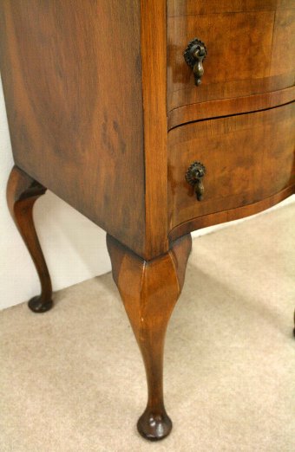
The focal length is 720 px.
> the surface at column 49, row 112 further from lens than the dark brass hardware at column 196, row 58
Yes.
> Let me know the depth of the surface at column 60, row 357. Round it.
143 cm.
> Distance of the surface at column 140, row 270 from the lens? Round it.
105 cm.
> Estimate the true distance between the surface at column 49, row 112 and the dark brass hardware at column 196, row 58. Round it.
32 cm.
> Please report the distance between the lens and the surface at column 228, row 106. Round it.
104 cm.
